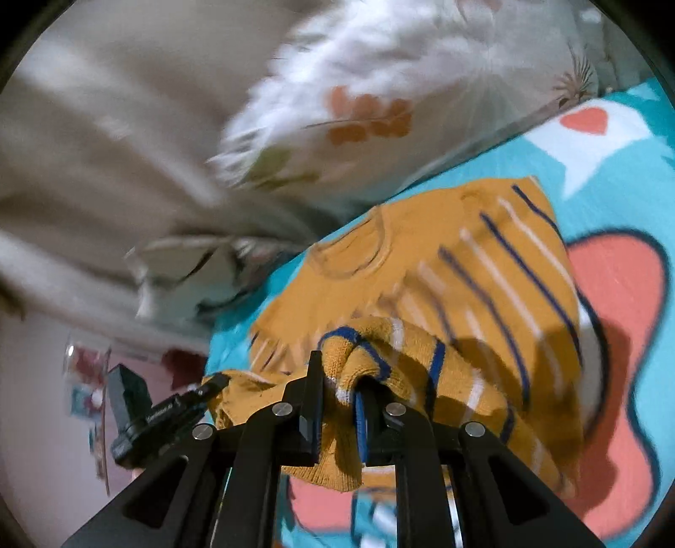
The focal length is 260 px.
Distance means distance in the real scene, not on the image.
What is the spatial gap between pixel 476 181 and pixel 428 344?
174mm

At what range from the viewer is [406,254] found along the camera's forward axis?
24.0 centimetres

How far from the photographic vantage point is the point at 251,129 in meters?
0.230

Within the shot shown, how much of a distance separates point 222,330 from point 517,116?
0.738 metres

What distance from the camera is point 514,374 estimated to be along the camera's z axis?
5.29 inches

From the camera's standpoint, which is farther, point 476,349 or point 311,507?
point 311,507

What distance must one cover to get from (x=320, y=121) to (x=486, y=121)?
164mm

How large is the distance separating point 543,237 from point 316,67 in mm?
229

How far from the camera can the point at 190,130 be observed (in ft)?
0.792

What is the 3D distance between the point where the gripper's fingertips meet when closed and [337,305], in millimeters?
170

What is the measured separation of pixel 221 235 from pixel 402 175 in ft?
1.096

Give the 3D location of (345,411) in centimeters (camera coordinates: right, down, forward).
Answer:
(0.5, 4.8, 9.2)

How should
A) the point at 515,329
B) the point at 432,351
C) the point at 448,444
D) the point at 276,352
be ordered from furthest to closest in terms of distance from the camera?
the point at 276,352
the point at 515,329
the point at 432,351
the point at 448,444

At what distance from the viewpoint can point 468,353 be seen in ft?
0.525

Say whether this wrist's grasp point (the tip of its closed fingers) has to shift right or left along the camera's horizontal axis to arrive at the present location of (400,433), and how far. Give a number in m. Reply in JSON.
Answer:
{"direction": "right", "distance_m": 0.019}

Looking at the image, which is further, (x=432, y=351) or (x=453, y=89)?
(x=453, y=89)

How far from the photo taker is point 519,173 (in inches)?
6.89

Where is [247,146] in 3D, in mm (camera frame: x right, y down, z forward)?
(-96, -156, 246)

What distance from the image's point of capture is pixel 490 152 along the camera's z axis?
0.202m

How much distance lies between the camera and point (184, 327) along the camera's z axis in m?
0.694

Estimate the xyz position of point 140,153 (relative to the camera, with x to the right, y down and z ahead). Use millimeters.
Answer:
(-273, -190, 255)

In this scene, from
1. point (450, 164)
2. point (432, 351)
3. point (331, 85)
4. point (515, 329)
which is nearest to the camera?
point (432, 351)

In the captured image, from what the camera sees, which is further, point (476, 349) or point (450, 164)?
point (450, 164)

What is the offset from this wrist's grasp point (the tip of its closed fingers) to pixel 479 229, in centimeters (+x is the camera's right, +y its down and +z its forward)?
(11.7, -8.4, 5.5)

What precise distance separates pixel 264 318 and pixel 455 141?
14.53 inches

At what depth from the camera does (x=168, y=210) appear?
1.185 feet

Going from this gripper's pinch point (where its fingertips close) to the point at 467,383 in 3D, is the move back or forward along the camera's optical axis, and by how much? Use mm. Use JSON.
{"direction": "back", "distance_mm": 24}
